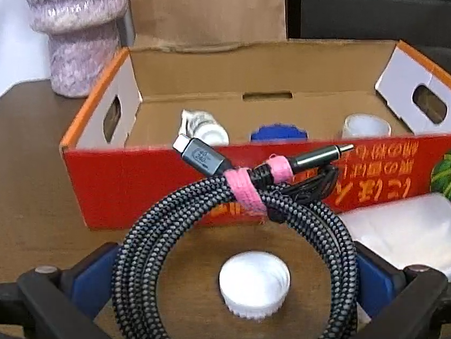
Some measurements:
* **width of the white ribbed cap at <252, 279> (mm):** 40
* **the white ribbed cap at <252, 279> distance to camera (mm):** 224
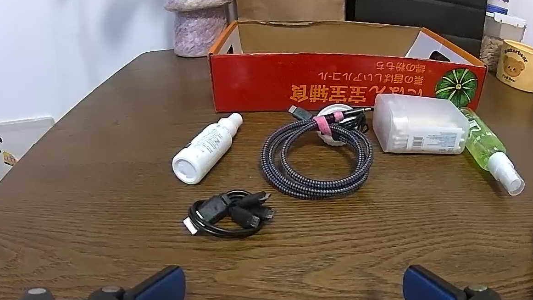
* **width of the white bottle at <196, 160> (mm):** 27
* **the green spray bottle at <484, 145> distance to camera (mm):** 288
